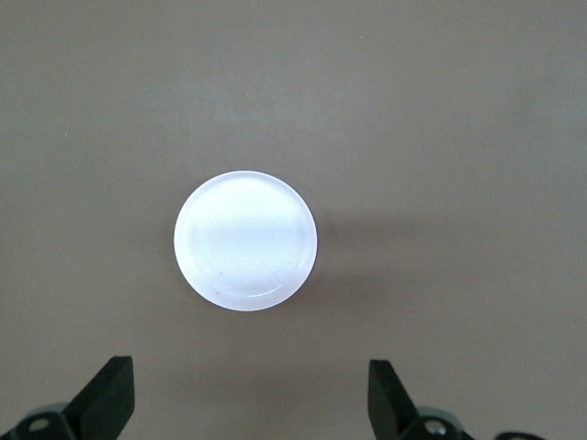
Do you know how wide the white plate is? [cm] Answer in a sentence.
That'd be about 18.7 centimeters.
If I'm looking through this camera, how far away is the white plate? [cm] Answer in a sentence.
I'd estimate 53.4 centimeters.
